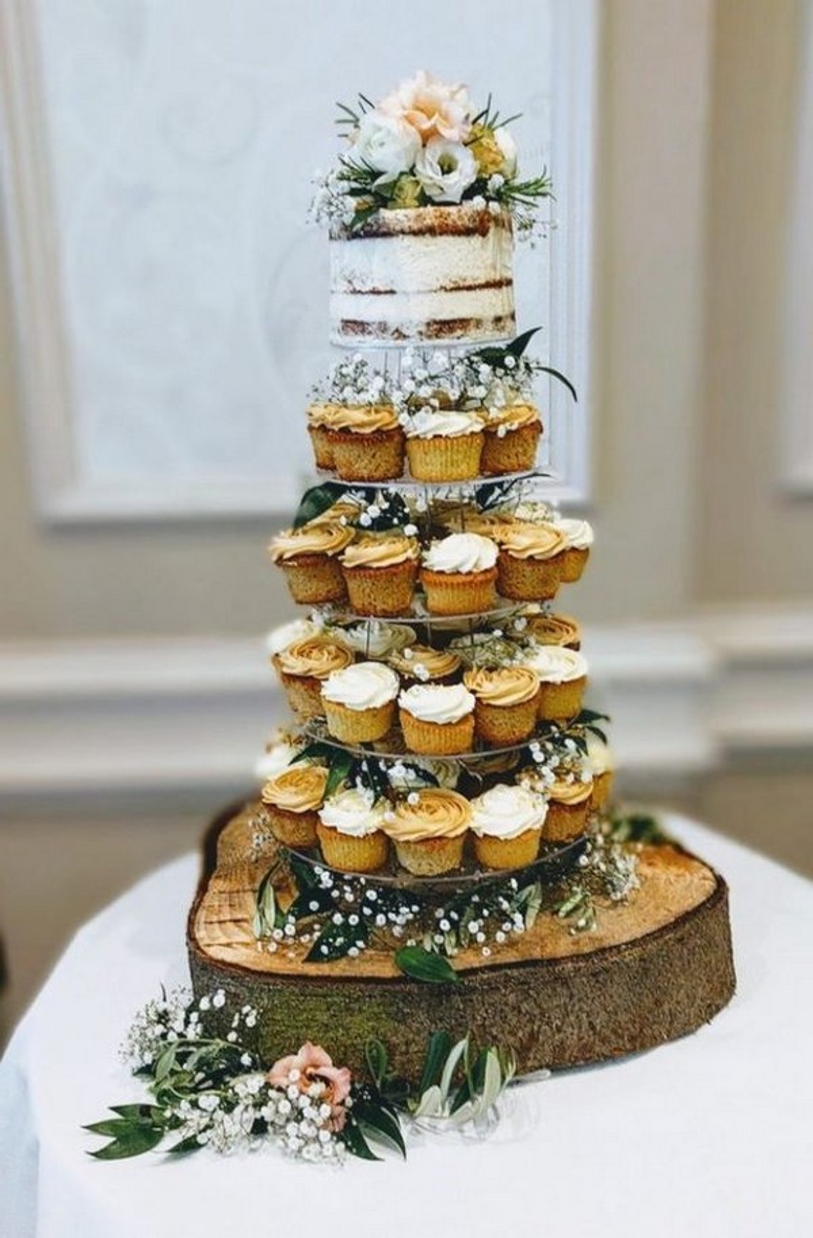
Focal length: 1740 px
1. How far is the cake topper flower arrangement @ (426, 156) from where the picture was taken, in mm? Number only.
1291
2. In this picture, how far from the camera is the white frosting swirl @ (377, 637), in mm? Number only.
1398
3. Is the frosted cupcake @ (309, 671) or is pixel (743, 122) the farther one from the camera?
pixel (743, 122)
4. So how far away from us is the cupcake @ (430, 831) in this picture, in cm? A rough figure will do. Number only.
133
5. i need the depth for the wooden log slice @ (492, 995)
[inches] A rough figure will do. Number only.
53
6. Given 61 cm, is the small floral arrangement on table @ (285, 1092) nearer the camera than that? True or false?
False
